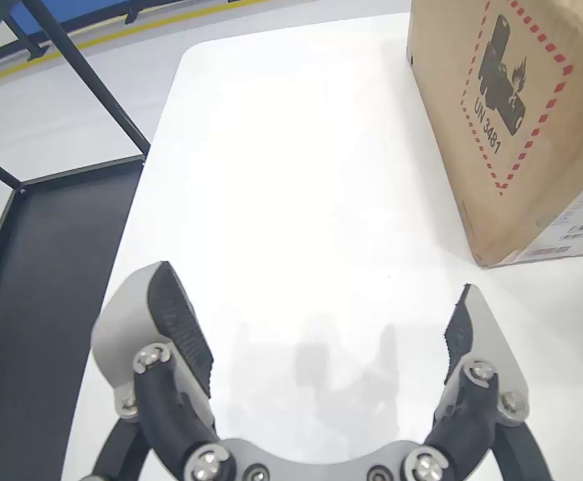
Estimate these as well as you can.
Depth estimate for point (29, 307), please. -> 57.1 cm
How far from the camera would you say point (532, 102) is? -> 14.0 cm
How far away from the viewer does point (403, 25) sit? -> 41.4 cm
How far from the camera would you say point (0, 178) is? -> 69.7 cm
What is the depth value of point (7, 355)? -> 52.6 cm
